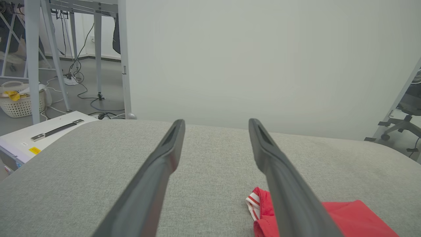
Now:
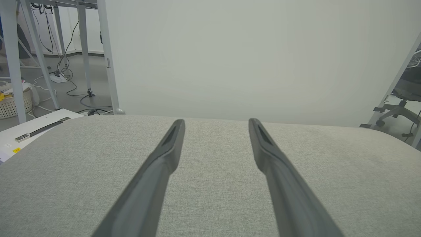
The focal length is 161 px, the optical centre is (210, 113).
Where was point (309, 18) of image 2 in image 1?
[317, 35]
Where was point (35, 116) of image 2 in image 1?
[47, 117]
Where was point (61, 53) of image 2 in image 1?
[73, 56]
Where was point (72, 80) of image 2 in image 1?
[83, 83]
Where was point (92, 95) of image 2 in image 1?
[102, 99]
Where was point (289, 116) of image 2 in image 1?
[295, 127]
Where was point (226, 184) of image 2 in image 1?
[238, 189]
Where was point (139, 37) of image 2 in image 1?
[156, 47]
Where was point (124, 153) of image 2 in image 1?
[143, 156]
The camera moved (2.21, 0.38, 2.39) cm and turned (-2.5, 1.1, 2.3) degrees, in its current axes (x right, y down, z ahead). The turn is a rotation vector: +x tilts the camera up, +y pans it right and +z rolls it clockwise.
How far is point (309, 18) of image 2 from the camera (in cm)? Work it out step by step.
Match in image 1: (317, 35)
Lens distortion: small
With the camera's turn undone = (317, 35) rotated by (2.5, -1.1, -2.3) degrees = (312, 23)
Shift in y = 23 - 18 = 5 px, too small to triangulate
Depth ≈ 50.4 cm
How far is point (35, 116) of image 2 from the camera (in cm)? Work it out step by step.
Match in image 1: (47, 117)
Lens distortion: too large to triangulate
Depth ≈ 90.7 cm
